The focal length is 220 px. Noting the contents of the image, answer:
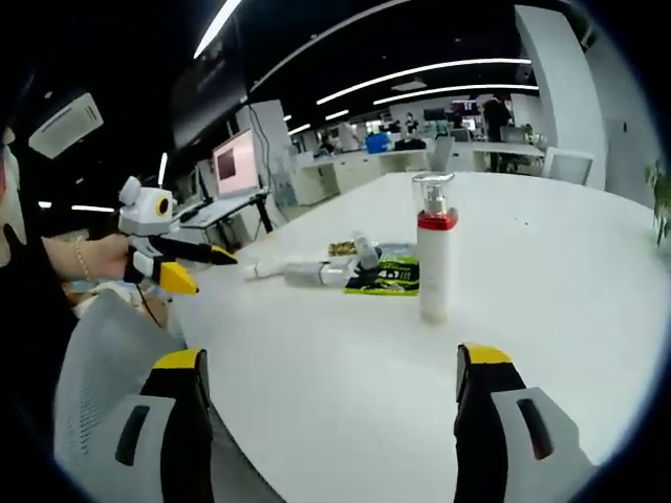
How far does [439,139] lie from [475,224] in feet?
6.370

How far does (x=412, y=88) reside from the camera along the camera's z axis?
13.956 feet

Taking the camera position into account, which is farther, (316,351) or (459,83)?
(459,83)

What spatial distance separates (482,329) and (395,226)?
34.6cm

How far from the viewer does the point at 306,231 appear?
653 millimetres

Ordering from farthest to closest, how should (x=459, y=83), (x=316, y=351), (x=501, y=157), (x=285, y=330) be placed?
(x=459, y=83), (x=501, y=157), (x=285, y=330), (x=316, y=351)

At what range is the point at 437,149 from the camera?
1.854 meters

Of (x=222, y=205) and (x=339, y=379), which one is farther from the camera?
(x=222, y=205)

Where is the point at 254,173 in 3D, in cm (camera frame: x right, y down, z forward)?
(-27.5, -28.3, 71.9)

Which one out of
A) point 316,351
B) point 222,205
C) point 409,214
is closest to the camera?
point 316,351

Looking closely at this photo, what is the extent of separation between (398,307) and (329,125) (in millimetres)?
5811

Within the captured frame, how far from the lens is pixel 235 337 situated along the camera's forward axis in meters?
0.306

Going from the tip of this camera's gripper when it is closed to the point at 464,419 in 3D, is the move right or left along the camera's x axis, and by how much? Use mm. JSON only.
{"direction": "right", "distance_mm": 36}

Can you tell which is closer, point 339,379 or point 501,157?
point 339,379

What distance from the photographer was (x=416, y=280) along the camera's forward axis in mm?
318

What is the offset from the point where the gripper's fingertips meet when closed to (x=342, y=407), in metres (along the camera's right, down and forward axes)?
(-0.001, 0.095, 0.051)

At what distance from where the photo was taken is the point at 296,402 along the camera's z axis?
19.2 cm

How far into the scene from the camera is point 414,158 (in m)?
2.587

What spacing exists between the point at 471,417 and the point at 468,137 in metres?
4.335

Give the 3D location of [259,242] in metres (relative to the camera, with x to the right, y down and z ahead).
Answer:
(-0.229, -0.033, 0.679)

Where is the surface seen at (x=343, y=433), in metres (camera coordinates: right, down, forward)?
(0.010, 0.163, 0.152)

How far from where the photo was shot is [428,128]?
448.3 cm

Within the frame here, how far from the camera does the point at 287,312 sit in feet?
1.101

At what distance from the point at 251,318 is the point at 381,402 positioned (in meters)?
0.251

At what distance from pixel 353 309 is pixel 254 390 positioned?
173 mm

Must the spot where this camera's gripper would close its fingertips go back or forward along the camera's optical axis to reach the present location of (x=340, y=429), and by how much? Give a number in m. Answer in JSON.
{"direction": "forward", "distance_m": 0.029}

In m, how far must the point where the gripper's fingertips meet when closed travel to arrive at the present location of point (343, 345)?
0.137
